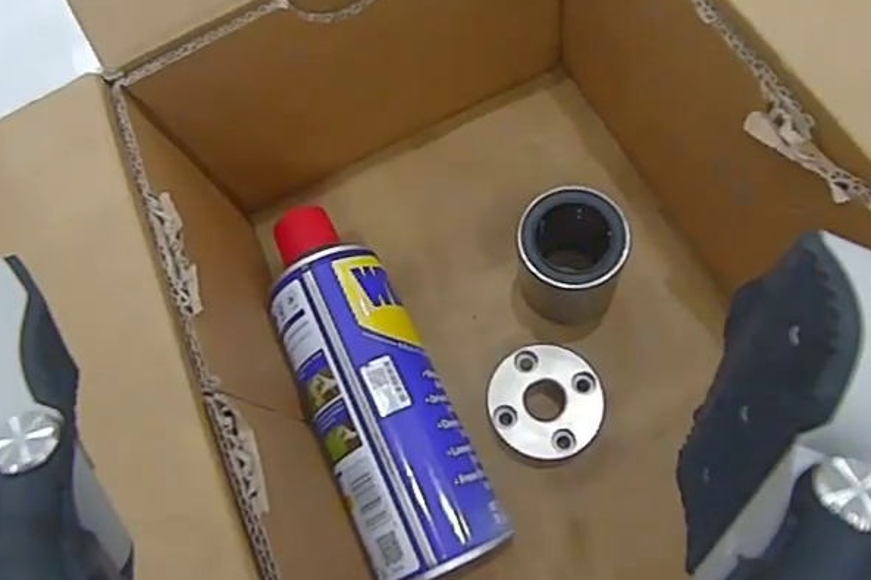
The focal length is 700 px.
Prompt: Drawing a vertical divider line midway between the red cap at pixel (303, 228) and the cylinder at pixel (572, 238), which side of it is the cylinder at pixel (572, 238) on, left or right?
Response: Right.

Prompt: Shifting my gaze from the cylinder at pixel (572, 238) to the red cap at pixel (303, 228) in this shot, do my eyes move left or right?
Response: Left.

